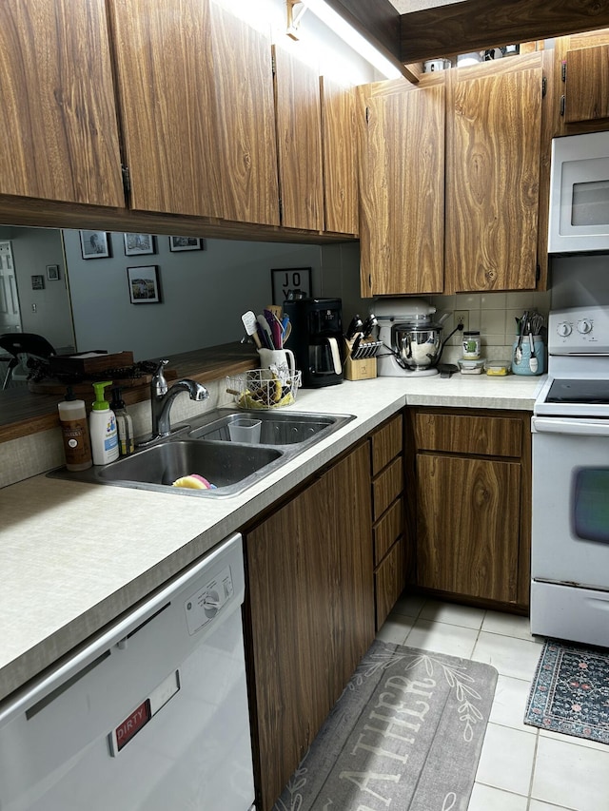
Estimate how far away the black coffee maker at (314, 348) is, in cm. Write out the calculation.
Edges: (312, 297), (319, 388)
Real size: about 38.2 cm
Size in pixels = sqrt((319 - 312)^2 + (388 - 297)^2) = 91 px
Focal length: about 620 px
Depth = focal length * real size / size in pixels = 620 * 38.2 / 91 = 260.3 cm
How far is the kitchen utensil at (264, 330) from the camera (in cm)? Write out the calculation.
Edges: (261, 314), (269, 349)
Real size: about 13.9 cm
Size in pixels = sqrt((269 - 261)^2 + (349 - 314)^2) = 36 px
Depth = focal length * real size / size in pixels = 620 * 13.9 / 36 = 239.4 cm
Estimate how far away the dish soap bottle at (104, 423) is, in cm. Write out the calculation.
Edges: (98, 382), (107, 465)
Real size: about 21.9 cm
Size in pixels = sqrt((107 - 98)^2 + (465 - 382)^2) = 83 px
Depth = focal length * real size / size in pixels = 620 * 21.9 / 83 = 163.6 cm
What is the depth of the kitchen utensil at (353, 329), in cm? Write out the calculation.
Edges: (359, 316), (348, 340)
Real size: about 12.2 cm
Size in pixels = sqrt((359 - 348)^2 + (340 - 316)^2) = 26 px
Depth = focal length * real size / size in pixels = 620 * 12.2 / 26 = 290.9 cm
